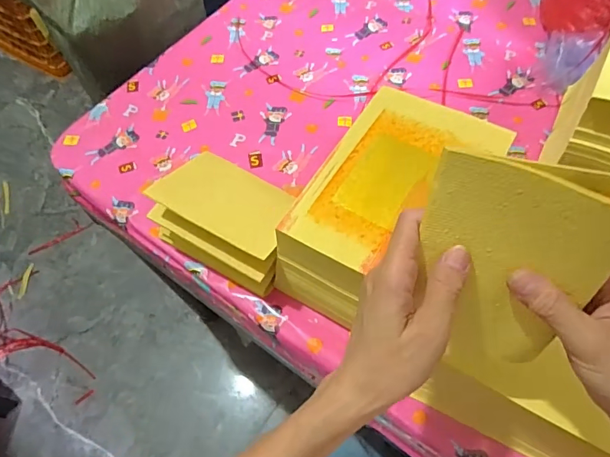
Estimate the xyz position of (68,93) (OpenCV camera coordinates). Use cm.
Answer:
(-92.3, -52.8, 172.5)

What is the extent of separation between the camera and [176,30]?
816 mm

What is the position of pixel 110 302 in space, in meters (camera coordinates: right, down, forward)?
(-0.565, 0.215, 1.285)

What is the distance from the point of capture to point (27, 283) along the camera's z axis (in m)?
1.311

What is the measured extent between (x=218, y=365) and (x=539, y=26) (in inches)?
41.42

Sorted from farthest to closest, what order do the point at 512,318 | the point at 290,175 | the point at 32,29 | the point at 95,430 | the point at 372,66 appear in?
the point at 32,29 > the point at 95,430 > the point at 372,66 > the point at 290,175 > the point at 512,318

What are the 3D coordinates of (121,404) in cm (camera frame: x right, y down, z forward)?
(-47.9, 45.9, 115.2)

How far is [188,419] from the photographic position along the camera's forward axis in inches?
45.56

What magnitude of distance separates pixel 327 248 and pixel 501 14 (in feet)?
1.887

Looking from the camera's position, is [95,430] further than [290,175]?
Yes

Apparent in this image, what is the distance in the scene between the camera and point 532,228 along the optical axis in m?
0.253

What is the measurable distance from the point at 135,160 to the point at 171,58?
8.18 inches

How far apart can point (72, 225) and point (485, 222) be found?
149.0 cm

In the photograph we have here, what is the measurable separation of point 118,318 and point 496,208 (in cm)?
122.9

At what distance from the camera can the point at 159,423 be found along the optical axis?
114.3 centimetres

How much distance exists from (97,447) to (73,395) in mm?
149

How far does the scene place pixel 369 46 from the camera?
0.711 m

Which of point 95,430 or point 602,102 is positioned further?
point 95,430

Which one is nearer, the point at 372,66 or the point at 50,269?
the point at 372,66

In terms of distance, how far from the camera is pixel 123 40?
2.478 ft

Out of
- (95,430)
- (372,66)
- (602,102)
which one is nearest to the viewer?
(602,102)

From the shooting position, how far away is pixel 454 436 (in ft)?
1.406

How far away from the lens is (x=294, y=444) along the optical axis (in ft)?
0.885
